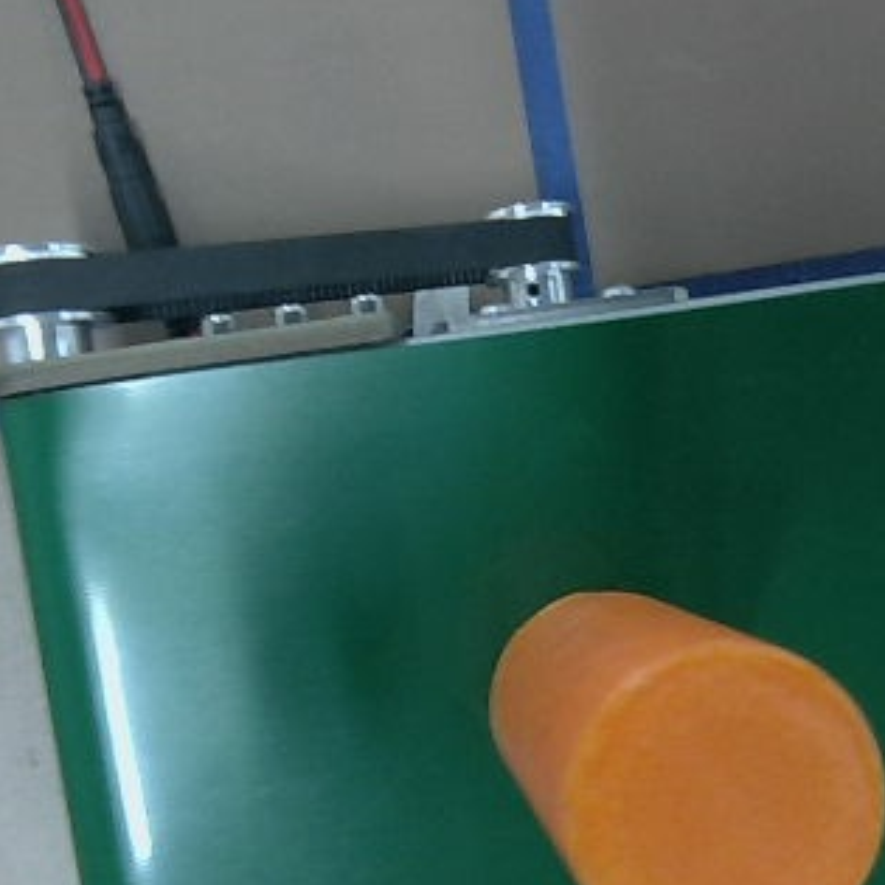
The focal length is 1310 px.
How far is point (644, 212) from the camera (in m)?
0.302
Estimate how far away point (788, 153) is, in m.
0.303
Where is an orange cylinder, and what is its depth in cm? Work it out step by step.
Position in the image: (686, 782)
Opposite edges: (554, 847), (835, 682)
Span in the image = √((835 − 554)² + (847 − 682)²) = 326 px
Physical span ≈ 4.2 cm
Depth = focal length × physical span / span in the image = 1310 × 4.2 / 326 = 16.9 cm
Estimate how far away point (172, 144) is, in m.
0.292
